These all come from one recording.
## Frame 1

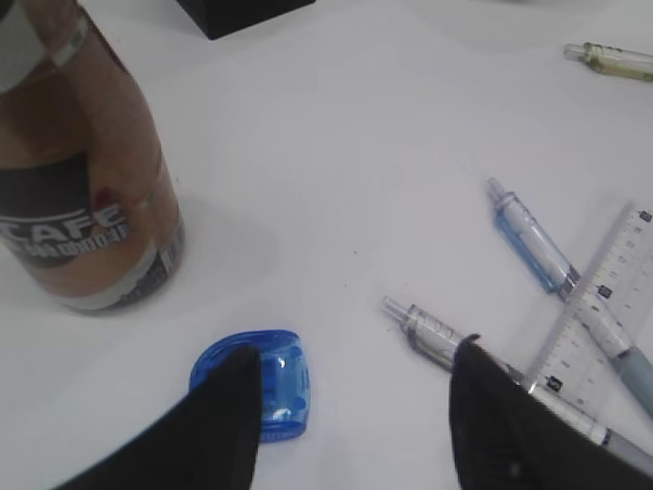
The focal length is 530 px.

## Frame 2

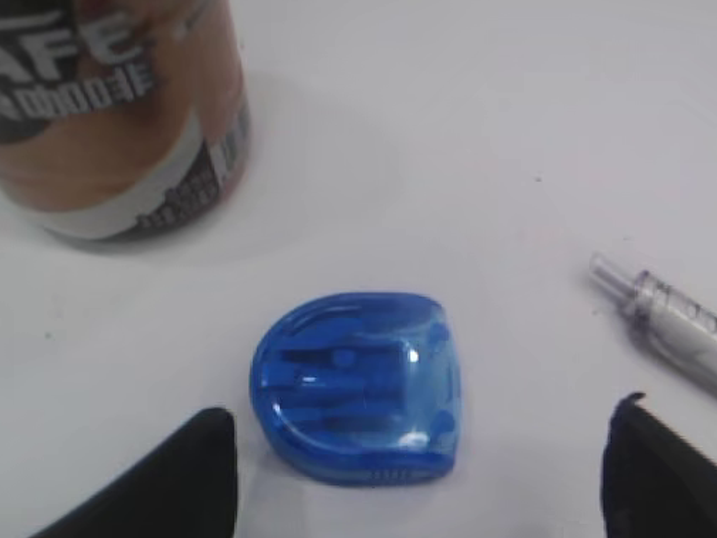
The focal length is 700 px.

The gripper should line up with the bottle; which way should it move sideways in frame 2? left
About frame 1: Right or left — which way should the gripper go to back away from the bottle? right
